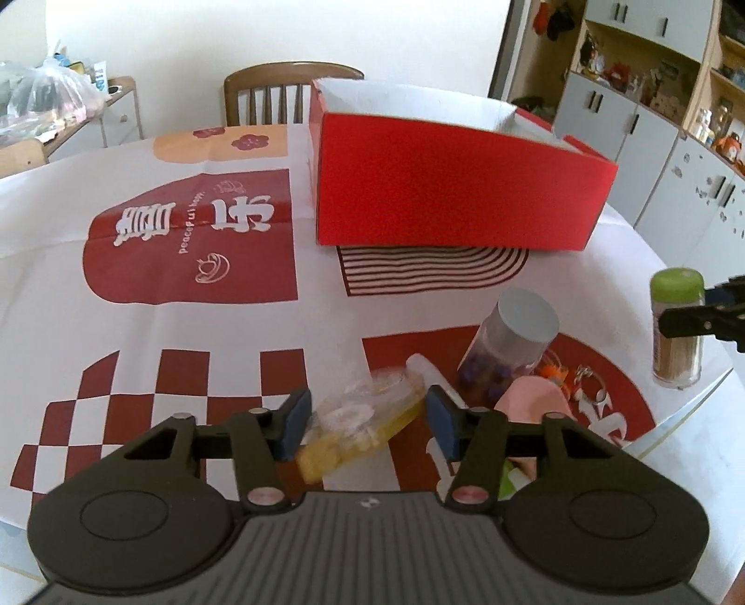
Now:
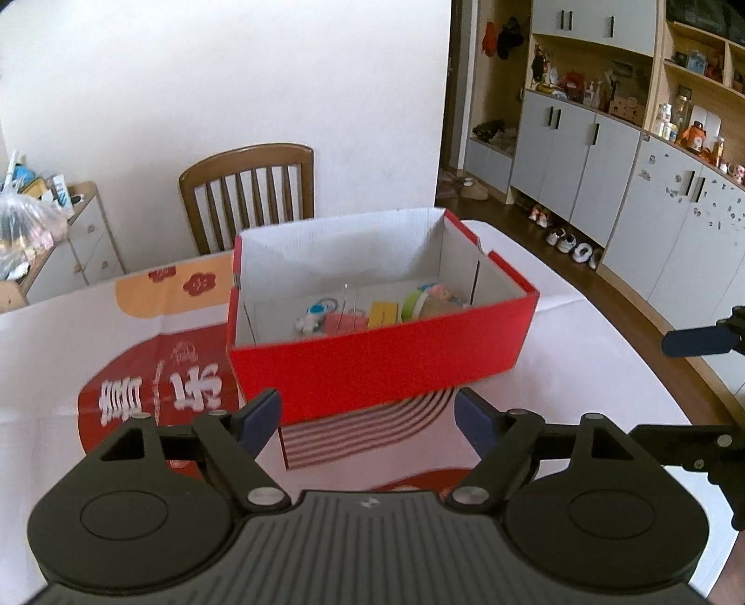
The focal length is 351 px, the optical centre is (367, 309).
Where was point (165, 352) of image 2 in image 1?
[206, 187]
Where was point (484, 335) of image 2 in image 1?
[569, 189]
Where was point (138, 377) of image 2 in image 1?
[171, 203]
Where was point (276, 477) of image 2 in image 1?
[333, 302]
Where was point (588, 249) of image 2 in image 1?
hidden
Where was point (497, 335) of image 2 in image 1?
[580, 196]
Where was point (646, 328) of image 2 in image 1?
hidden
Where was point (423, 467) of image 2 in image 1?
hidden
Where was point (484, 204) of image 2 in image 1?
hidden
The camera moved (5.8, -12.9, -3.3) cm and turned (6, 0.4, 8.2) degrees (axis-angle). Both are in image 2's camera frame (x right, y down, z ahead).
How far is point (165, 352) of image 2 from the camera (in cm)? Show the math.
Same point in image 1: (206, 187)
Lens distortion: too large to triangulate
Depth by eye ≈ 38.6 cm
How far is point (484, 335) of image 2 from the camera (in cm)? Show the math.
Same point in image 1: (569, 189)
Lens distortion: too large to triangulate
Depth by eye ≈ 30.8 cm
